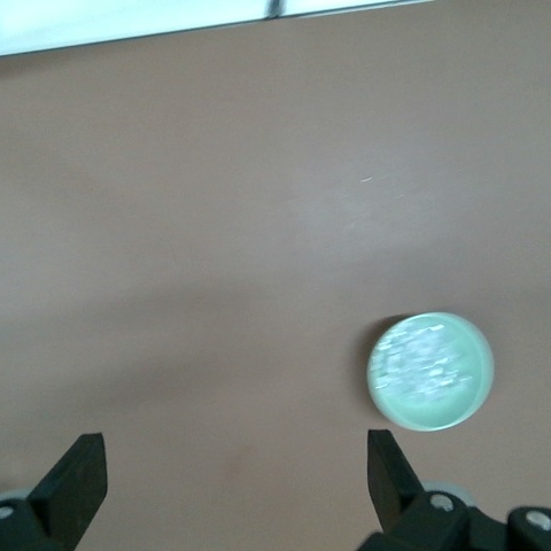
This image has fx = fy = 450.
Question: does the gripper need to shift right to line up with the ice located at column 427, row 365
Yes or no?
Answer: yes

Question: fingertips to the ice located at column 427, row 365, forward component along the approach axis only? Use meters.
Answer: approx. 0.355m

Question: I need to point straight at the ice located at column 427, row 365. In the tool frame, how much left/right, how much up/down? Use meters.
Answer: 0.206m right / 0.087m down

